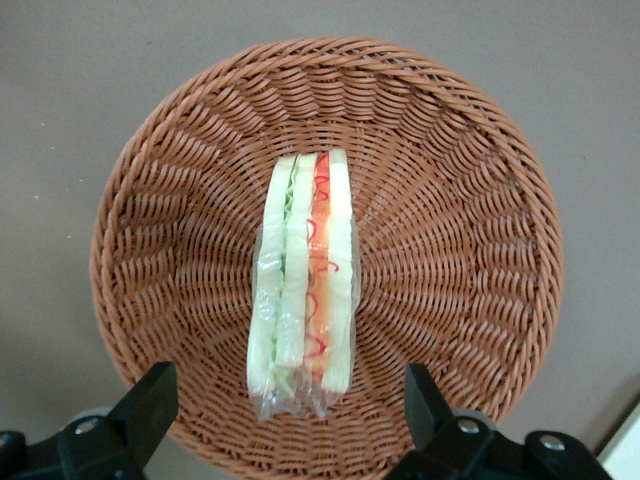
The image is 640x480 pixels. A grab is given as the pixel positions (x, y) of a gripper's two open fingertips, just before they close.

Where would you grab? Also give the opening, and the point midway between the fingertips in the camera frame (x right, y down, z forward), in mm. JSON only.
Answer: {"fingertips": [[232, 269], [377, 260]], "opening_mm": 76, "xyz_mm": [-10, 10, 201]}

